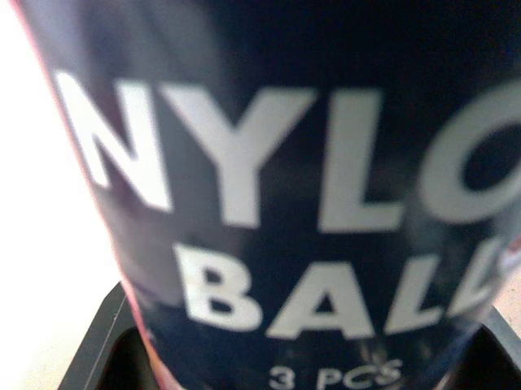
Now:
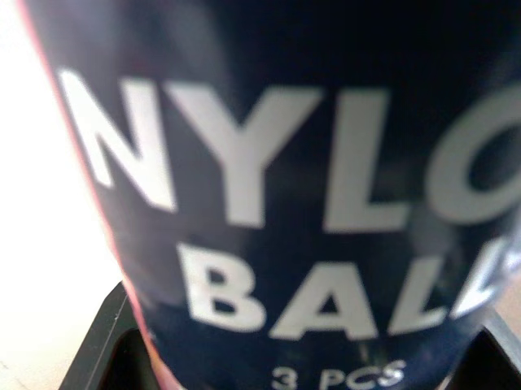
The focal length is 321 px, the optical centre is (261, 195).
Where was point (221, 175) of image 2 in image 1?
moved
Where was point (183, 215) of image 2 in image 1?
moved
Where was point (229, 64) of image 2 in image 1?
moved
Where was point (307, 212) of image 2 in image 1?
moved
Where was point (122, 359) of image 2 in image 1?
on the gripper
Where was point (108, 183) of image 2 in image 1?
on the gripper
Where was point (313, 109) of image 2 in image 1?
moved
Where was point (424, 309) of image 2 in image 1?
on the gripper
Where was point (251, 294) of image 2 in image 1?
moved
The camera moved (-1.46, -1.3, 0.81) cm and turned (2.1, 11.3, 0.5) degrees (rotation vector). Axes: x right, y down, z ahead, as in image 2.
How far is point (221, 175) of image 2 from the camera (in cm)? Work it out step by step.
In image 1: it moved, so can't triangulate
Estimated depth ≈ 3.9 cm
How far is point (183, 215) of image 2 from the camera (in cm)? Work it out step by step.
In image 1: it moved, so can't triangulate
Estimated depth ≈ 4.3 cm
